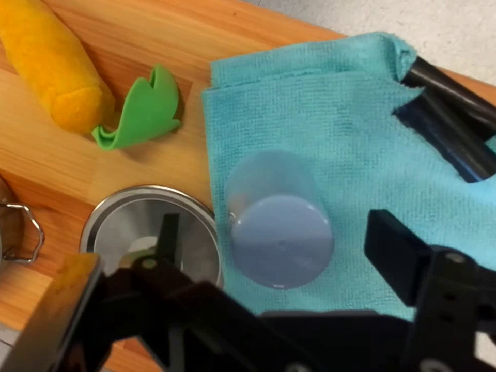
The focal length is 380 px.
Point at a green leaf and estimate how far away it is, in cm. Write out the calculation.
Location: (148, 111)
Edges: (99, 145), (178, 88)
Apparent size = √((178 - 99)² + (145 - 88)²) = 97 px
Actual size ≈ 5.1 cm
Distance = focal length · actual size / apparent size = 380 · 5.1 / 97 = 20.0 cm
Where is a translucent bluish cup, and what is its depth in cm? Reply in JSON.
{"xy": [283, 242], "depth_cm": 14.1}
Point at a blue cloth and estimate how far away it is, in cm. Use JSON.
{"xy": [358, 134], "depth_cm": 19.3}
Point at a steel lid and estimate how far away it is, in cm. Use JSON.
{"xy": [114, 227], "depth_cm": 23.8}
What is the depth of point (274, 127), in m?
0.200
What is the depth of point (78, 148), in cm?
22.9
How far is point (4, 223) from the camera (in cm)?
22.5
